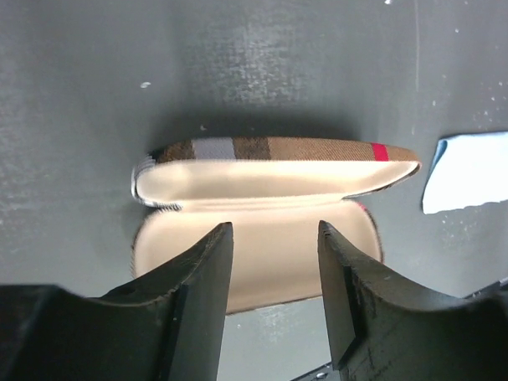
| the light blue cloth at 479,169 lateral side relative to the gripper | right |
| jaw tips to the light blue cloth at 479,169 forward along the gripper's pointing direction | 12.2 centimetres |
